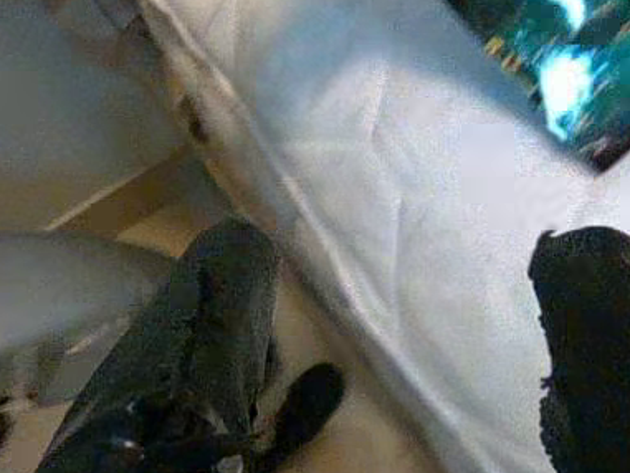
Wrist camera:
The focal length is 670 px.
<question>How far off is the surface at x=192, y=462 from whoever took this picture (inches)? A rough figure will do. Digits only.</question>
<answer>3</answer>
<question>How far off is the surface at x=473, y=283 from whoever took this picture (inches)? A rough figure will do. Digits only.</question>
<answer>11</answer>
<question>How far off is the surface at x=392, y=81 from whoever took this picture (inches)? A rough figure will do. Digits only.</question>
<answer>12</answer>
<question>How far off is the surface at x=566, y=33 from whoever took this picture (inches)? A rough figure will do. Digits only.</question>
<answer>10</answer>
